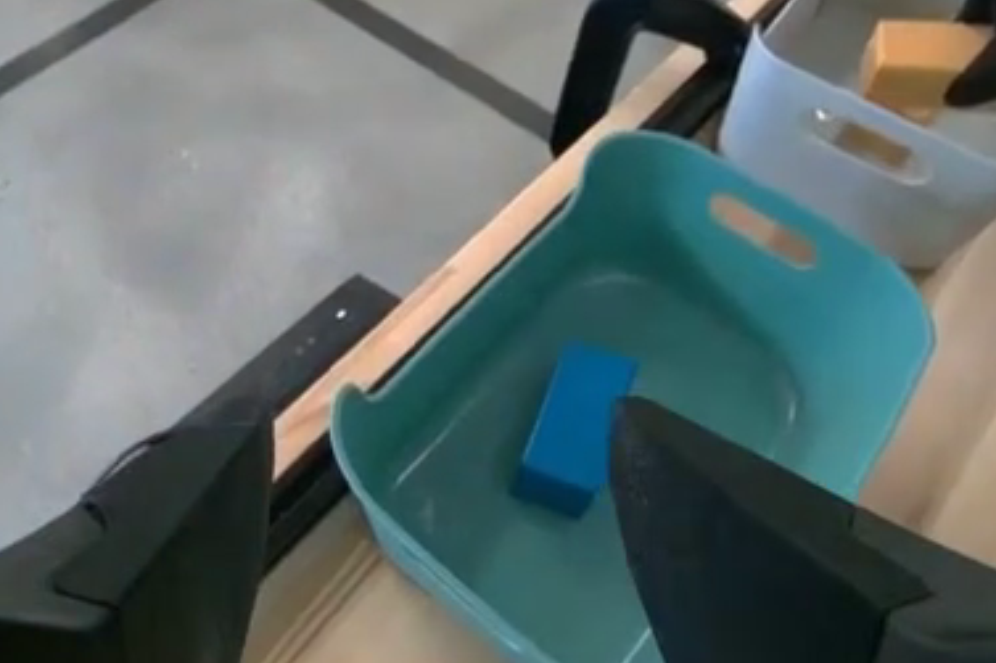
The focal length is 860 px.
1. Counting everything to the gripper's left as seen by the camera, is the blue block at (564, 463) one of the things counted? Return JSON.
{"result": "no"}
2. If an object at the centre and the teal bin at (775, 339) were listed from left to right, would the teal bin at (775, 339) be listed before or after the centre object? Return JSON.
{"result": "after"}
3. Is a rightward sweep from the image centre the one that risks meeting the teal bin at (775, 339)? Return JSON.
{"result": "yes"}
